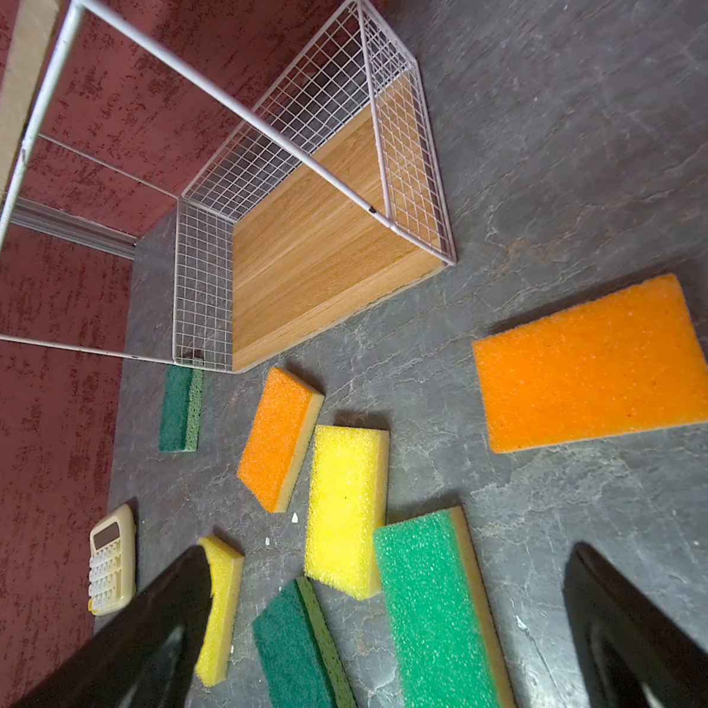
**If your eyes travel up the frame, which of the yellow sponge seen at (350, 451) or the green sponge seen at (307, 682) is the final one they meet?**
The yellow sponge

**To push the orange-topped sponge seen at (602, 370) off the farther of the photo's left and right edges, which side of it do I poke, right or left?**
Right

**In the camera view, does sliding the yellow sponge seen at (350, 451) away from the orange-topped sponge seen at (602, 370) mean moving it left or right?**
Left

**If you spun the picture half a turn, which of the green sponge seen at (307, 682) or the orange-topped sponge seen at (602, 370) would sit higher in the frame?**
The green sponge

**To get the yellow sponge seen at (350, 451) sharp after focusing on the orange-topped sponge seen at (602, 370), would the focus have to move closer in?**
No

